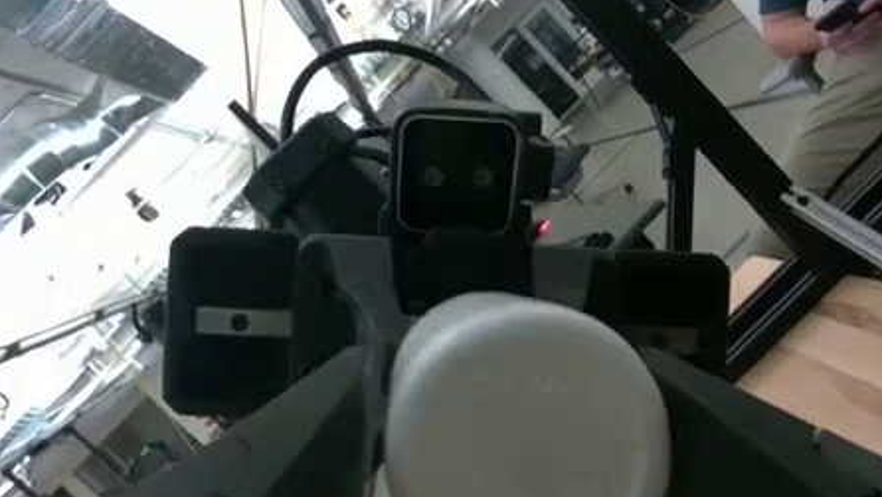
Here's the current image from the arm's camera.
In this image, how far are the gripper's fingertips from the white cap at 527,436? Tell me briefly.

I'd put it at 0.025 meters.

